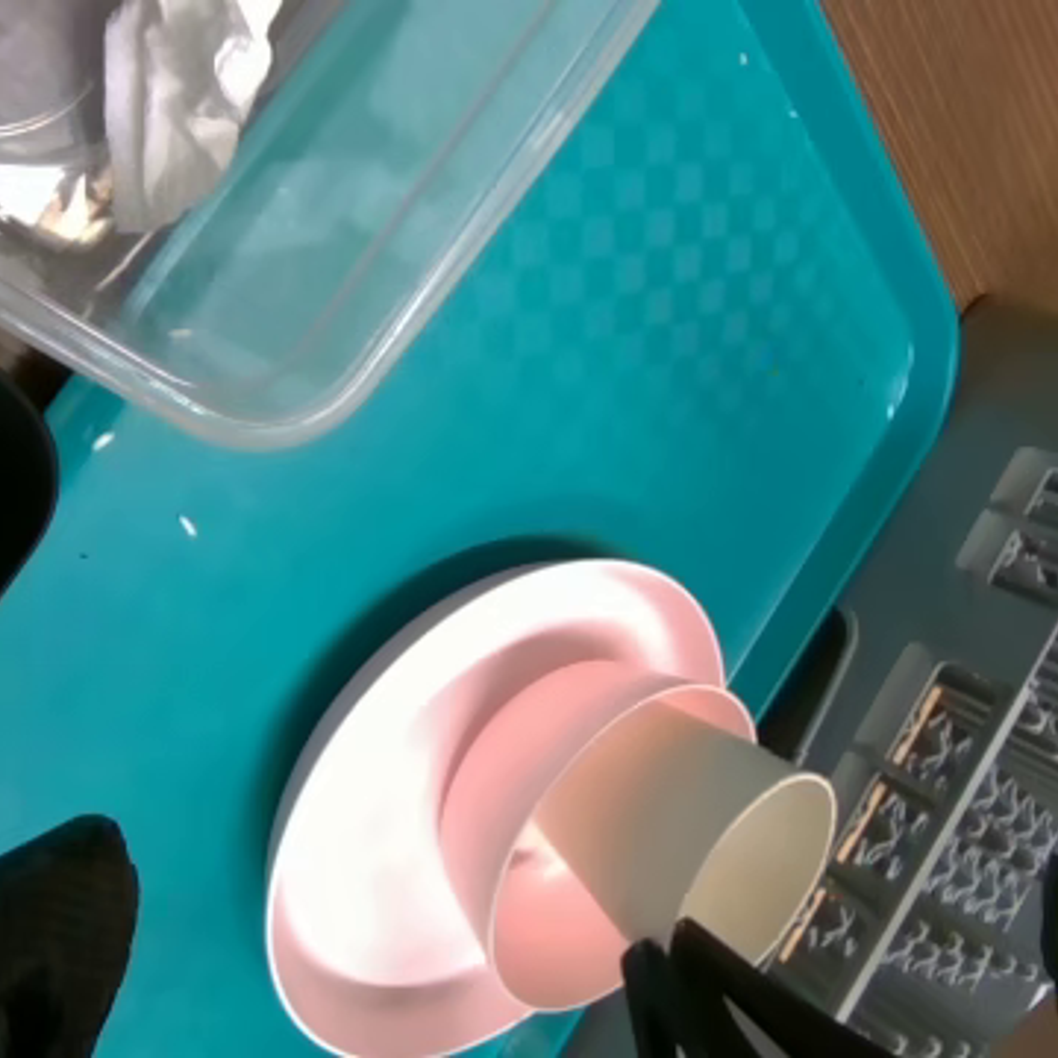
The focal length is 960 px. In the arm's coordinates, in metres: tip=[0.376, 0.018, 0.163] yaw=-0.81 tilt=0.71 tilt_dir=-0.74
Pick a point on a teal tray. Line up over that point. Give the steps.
Teal tray: at (659, 401)
Going straight down, the gripper lands at: (96, 445)
Offset right in the picture ≈ 0.177 m
Offset up in the picture ≈ -0.023 m, after correcting for the viewing angle (in raw pixels, the point is above the landing spot)
Picture right, in the arm's axes = (cos(yaw), sin(yaw)) = (cos(-0.81), sin(-0.81)) = (0.689, -0.724)
Picture up, in the arm's axes = (-sin(yaw), cos(yaw)) = (0.724, 0.689)
Move = offset right × picture right + offset up × picture up = 0.177 × (0.689, -0.724) + (-0.023) × (0.724, 0.689) = (0.105, -0.144) m
Target = tip + move = (0.376, 0.018) + (0.105, -0.144) = (0.481, -0.126) m
Length of the move = √(0.105² + (-0.144)²) = 0.178 m
Lined up before the move (within 0.02 m)? 0.178 ≥ 0.02, so no
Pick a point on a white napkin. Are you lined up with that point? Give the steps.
White napkin: at (189, 48)
Going straight down, the gripper lands at: (96, 445)
Offset right in the picture ≈ 0.020 m
Offset up in the picture ≈ 0.079 m
Picture right, in the arm's axes = (cos(yaw), sin(yaw)) = (cos(-0.81), sin(-0.81)) = (0.689, -0.724)
Picture up, in the arm's axes = (-sin(yaw), cos(yaw)) = (0.724, 0.689)
Move = offset right × picture right + offset up × picture up = 0.020 × (0.689, -0.724) + 0.079 × (0.724, 0.689) = (0.071, 0.040) m
Target = tip + move = (0.376, 0.018) + (0.071, 0.040) = (0.447, 0.058) m
Length of the move = √(0.071² + 0.040²) = 0.081 m
Lined up (within 0.02 m)? 0.081 ≥ 0.02, so no
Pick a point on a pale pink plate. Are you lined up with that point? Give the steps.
Pale pink plate: at (392, 988)
Going straight down, the gripper lands at: (96, 445)
Offset right in the picture ≈ 0.055 m
Offset up in the picture ≈ -0.209 m
Picture right, in the arm's axes = (cos(yaw), sin(yaw)) = (cos(-0.81), sin(-0.81)) = (0.689, -0.724)
Picture up, in the arm's axes = (-sin(yaw), cos(yaw)) = (0.724, 0.689)
Move = offset right × picture right + offset up × picture up = 0.055 × (0.689, -0.724) + (-0.209) × (0.724, 0.689) = (-0.113, -0.184) m
Target = tip + move = (0.376, 0.018) + (-0.113, -0.184) = (0.263, -0.166) m
Length of the move = √((-0.113)² + (-0.184)²) = 0.216 m
Lined up (within 0.02 m)? 0.216 ≥ 0.02, so no
